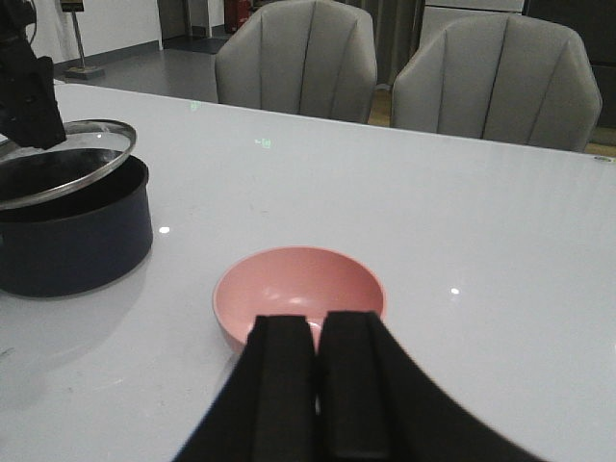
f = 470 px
[INFO] the point at 92,111 range from camera: 0.919 m.
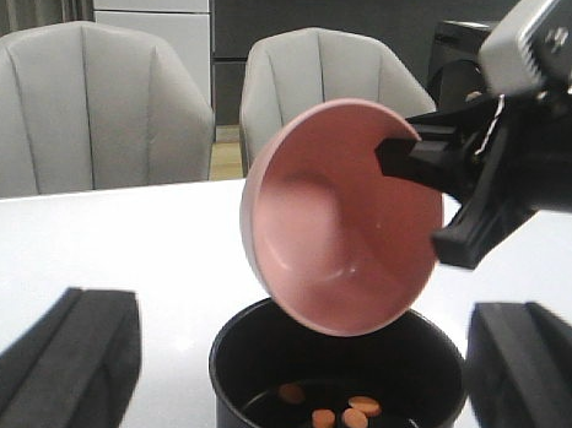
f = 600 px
[INFO] the point at 568,302 range from camera: 0.642 m.
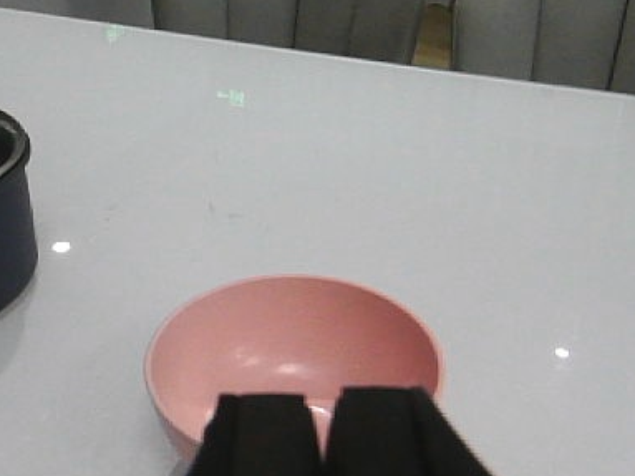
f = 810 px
[INFO] the point at 33,339 range from camera: 0.461 m.
